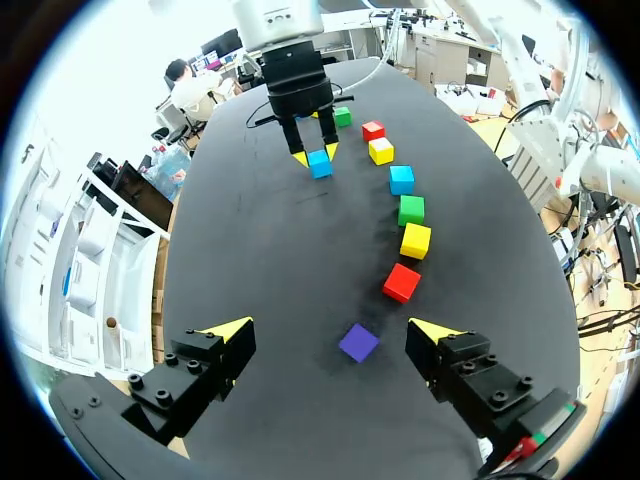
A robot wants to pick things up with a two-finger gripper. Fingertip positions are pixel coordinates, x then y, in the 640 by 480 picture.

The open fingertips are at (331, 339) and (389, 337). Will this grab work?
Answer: Yes

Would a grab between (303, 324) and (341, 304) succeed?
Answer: No

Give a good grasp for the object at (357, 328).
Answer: [[341, 327], [377, 357]]

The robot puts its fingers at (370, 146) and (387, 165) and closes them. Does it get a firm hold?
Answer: Yes

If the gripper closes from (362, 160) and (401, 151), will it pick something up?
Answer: Yes

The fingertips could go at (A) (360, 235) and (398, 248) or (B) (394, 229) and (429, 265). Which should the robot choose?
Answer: B

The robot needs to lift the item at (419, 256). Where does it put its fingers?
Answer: [[394, 239], [433, 250]]

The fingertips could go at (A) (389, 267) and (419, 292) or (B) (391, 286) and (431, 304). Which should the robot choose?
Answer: A

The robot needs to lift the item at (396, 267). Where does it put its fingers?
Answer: [[380, 275], [419, 296]]

